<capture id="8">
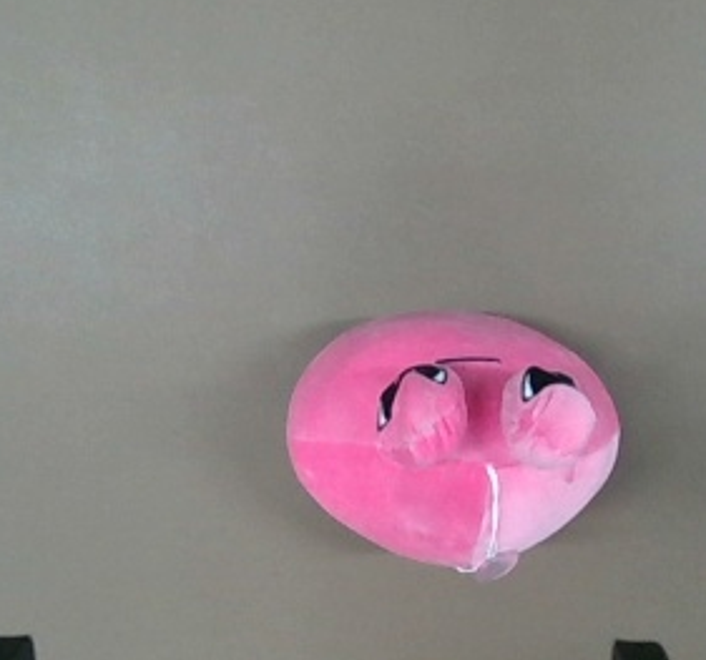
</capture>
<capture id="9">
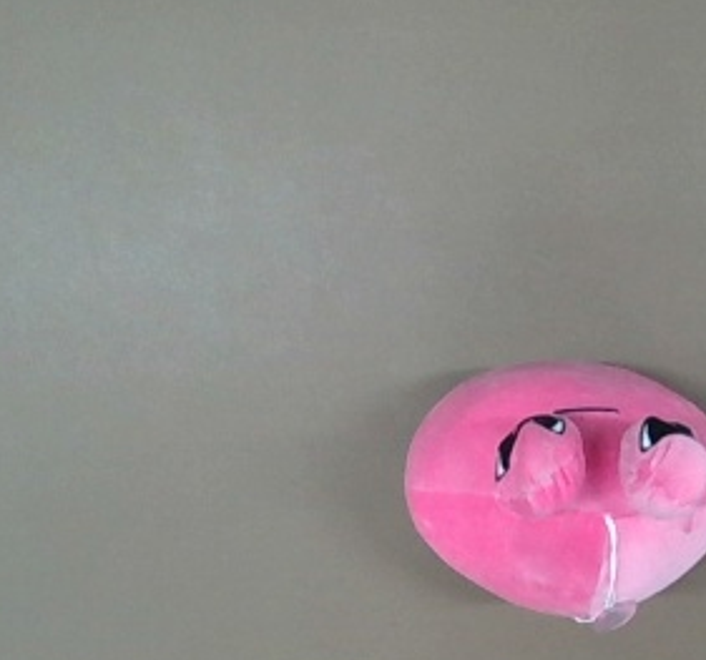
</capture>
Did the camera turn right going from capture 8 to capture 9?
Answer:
no
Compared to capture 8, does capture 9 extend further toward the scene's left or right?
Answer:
left
